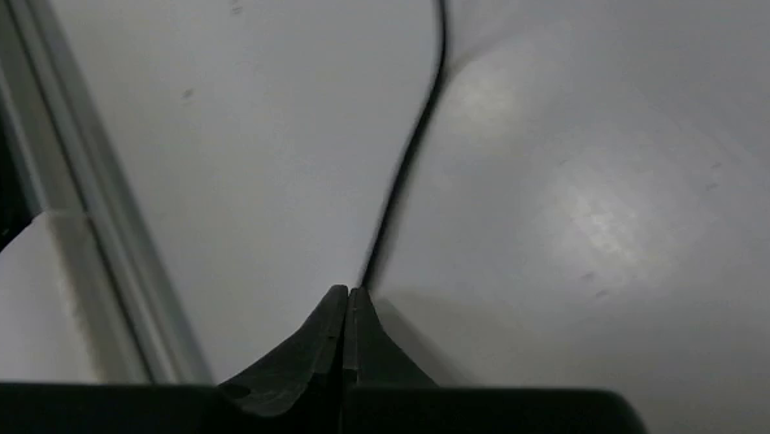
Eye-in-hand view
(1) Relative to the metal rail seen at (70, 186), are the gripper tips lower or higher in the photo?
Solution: Lower.
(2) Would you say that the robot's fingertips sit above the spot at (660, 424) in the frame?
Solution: Yes.
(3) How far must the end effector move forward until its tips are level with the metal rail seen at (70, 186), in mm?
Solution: 88 mm.
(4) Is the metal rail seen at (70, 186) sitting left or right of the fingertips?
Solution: Left.
